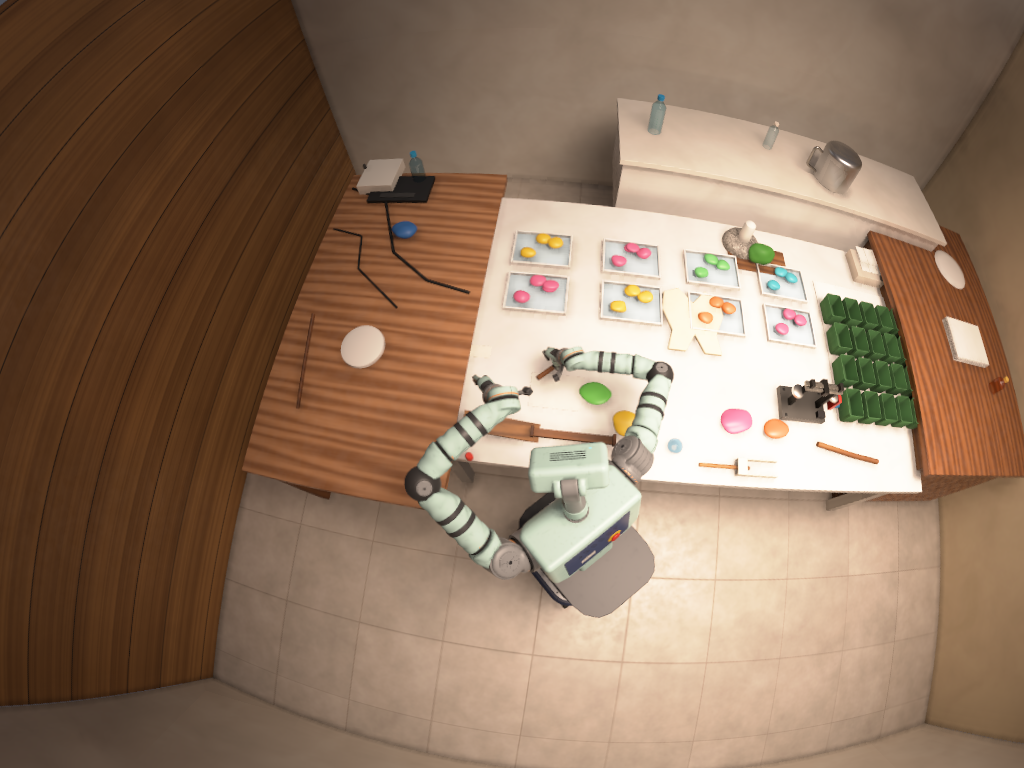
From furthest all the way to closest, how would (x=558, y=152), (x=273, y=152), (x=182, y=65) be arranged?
(x=558, y=152) → (x=273, y=152) → (x=182, y=65)

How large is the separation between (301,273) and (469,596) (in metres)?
2.275

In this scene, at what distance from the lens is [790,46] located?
1736 mm

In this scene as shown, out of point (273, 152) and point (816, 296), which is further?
point (273, 152)

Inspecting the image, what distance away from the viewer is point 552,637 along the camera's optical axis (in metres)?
1.982

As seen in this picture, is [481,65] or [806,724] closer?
[806,724]

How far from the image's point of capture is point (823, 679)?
5.672 feet

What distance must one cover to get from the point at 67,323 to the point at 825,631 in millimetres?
3826

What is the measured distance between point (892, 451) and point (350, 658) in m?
2.809

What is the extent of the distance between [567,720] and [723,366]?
72.08 inches

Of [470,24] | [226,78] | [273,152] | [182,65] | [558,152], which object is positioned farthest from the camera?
[558,152]

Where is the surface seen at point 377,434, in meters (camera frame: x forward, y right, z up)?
(1.651, -0.507, -0.190)

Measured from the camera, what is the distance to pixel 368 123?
9.143 feet

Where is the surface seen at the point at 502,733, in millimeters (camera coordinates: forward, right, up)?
(1785, -47, -1734)

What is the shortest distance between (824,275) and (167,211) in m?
3.146

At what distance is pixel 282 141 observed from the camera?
2234 millimetres

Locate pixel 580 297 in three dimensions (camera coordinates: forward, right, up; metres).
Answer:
(1.858, 0.286, 0.362)

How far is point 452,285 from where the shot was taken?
1.900 m

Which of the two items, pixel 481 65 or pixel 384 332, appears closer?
pixel 384 332

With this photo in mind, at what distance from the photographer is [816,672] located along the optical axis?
175.4 centimetres

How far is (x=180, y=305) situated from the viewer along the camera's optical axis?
1.716m

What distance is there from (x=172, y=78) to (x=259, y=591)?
104.29 inches

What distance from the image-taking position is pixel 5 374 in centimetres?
82.0
